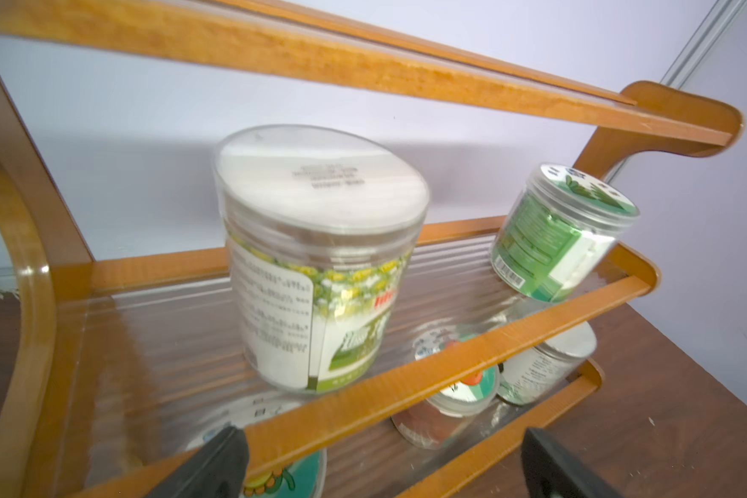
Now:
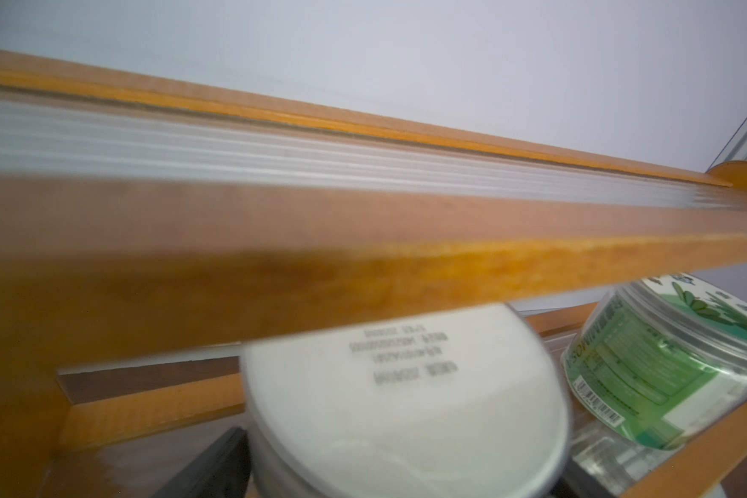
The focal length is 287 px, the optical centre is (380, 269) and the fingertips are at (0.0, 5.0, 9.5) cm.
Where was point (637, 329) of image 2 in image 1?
[535, 209]
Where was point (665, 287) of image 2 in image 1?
[558, 177]
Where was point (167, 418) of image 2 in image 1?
[173, 271]
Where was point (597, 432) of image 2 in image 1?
[514, 299]
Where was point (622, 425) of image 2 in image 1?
[523, 286]
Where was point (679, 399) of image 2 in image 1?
[558, 259]
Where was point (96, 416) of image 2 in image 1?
[116, 267]
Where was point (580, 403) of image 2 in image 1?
[497, 275]
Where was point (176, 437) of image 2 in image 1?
[182, 283]
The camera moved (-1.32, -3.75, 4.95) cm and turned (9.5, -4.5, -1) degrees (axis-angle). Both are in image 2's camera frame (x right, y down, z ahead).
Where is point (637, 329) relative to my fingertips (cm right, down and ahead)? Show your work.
Match in image 1: (535, 209)
Lens distortion: small
Corrected for the turn = (535, 209) rotated by (-9.5, 4.5, 1) degrees = (563, 259)
Disparity in x = 563 - 637 = -74 px
Pixels from centre = 563 - 380 = 183 px
Depth = (focal length · move right - pixels from centre · move ahead) / disparity = (287 · (-1.32) - 183 · 4.95) / (-74) = (-378.84 - 905.85) / (-74) = -1284.69 / (-74) = 17.4 cm
Right of the camera ≈ 15.6 cm
Down from the camera ≈ 3.3 cm
From the fingertips = (right, down, depth) - fingertips = (15.6, 3.3, 17.4) - (0.0, 5.0, 9.5) = (15.6, -1.7, 7.9) cm
Between the fingers? no
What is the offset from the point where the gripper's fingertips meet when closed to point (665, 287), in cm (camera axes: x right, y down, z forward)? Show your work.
Match in image 1: (558, 177)
Lens distortion: small
Corrected for the turn = (558, 177) rotated by (-9.5, 4.5, 1) degrees = (584, 227)
Disparity in x = 584 - 665 = -81 px
Pixels from centre = 584 - 380 = 204 px
Depth = (focal length · move right - pixels from centre · move ahead) / disparity = (287 · (-1.32) - 204 · 4.95) / (-81) = (-378.84 - 1009.8) / (-81) = -1388.64 / (-81) = 17.1 cm
Right of the camera ≈ 17.0 cm
Down from the camera ≈ 0.9 cm
From the fingertips = (right, down, depth) - fingertips = (17.0, 0.9, 17.1) - (0.0, 5.0, 9.5) = (17.0, -4.1, 7.6) cm
Between the fingers? no
